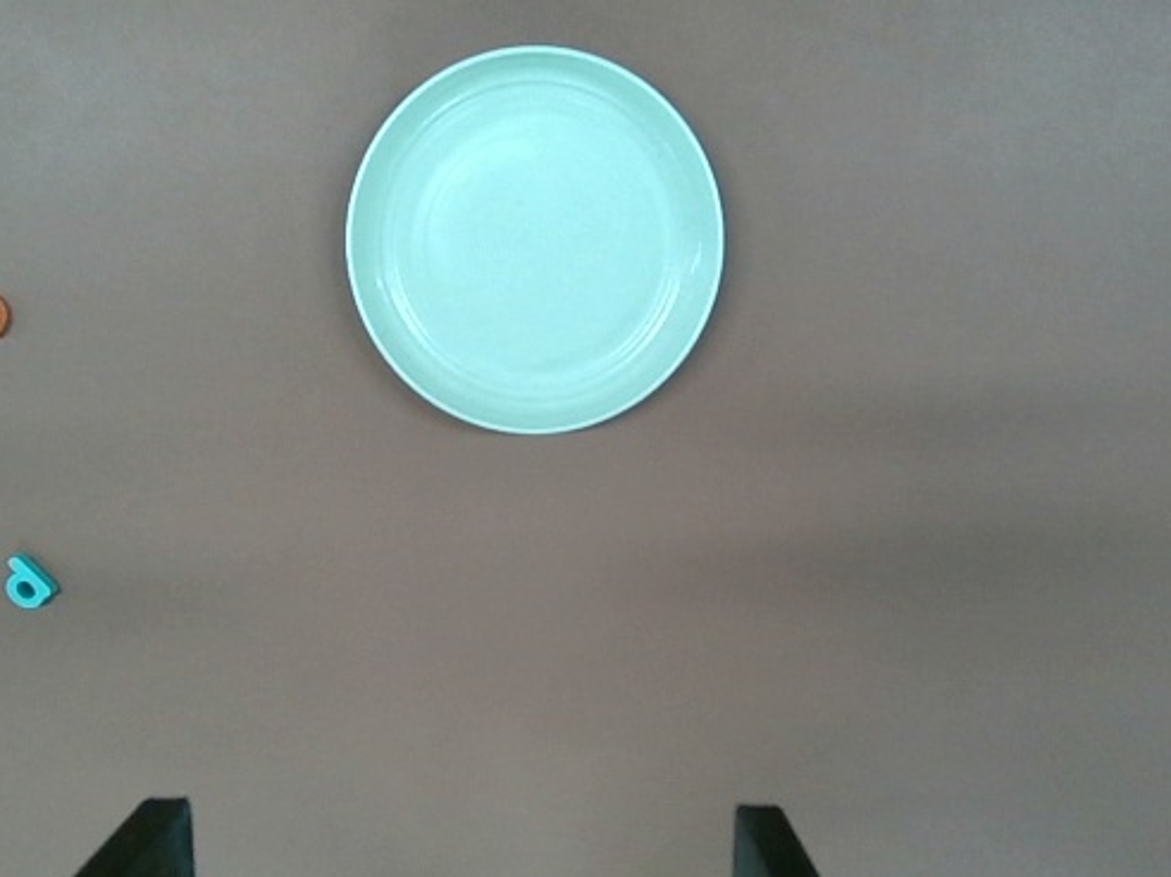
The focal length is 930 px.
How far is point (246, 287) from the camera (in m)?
0.51
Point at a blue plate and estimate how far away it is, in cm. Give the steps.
Pixel: (535, 213)
Edges: (534, 48), (534, 432)
Apparent span = 432 - 48 = 384 px
Real span ≈ 19.7 cm
Depth = focal length · real span / apparent span = 930 · 19.7 / 384 = 47.7 cm
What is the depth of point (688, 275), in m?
0.50
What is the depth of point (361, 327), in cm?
52.0
